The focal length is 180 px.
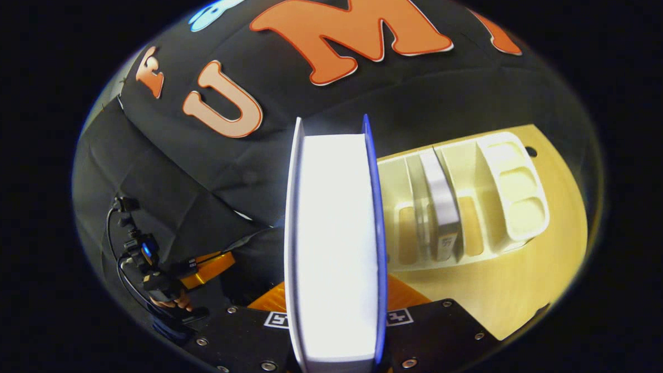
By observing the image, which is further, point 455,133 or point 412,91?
point 455,133

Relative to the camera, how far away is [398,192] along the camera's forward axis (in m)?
0.458

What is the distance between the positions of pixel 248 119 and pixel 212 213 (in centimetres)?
61.1

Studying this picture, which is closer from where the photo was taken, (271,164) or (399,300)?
(399,300)

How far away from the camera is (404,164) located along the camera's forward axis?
0.376 m

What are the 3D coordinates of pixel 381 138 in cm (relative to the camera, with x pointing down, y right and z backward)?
(-17.7, 16.1, -53.8)

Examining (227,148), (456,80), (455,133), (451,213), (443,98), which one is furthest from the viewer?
(227,148)

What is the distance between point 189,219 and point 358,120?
912 millimetres

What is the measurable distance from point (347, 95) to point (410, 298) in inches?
18.46

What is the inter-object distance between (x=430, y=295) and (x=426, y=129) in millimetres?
515

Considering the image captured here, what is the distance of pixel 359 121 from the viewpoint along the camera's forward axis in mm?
485

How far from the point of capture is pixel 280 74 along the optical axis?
34.9 centimetres

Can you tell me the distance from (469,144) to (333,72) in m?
0.350

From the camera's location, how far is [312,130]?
1.743 feet

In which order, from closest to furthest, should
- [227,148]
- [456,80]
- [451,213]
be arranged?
[451,213], [456,80], [227,148]

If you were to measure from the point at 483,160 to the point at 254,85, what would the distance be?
58.0 cm

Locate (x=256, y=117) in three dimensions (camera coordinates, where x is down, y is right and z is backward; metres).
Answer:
(-0.245, -0.233, -0.480)

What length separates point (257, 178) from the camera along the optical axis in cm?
77.6

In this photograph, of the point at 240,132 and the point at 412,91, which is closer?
the point at 412,91

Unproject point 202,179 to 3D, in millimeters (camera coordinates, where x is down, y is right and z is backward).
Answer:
(-43, -639, -711)

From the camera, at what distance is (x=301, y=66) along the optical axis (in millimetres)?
328

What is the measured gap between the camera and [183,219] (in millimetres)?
644

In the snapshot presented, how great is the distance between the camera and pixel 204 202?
2.449 ft
